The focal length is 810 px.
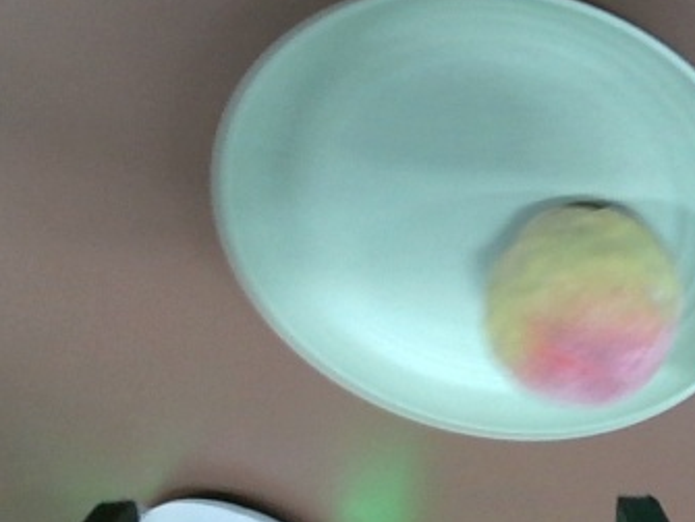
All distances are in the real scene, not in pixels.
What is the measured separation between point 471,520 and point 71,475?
0.294 meters

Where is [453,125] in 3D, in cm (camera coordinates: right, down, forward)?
(4.3, -5.5, 32.1)

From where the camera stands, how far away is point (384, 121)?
32.9 centimetres

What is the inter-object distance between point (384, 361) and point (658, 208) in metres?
0.159

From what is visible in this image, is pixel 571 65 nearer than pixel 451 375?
Yes

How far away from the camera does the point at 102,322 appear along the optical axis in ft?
1.580

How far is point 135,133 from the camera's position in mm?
383

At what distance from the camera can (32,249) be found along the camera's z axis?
45.9 centimetres

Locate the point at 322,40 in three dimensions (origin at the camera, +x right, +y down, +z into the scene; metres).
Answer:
(-0.009, -0.084, 0.302)

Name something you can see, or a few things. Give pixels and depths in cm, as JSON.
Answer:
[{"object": "peach", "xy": [586, 301], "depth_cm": 28.7}]

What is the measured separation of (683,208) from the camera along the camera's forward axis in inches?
12.16

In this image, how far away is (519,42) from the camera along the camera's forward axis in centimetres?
28.8

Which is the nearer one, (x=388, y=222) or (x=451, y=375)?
(x=388, y=222)

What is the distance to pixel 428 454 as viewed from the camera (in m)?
0.472

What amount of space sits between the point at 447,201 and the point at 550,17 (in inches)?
3.82

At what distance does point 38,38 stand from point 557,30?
0.228m

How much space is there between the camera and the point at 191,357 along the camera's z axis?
478mm

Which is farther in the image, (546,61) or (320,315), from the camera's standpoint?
(320,315)
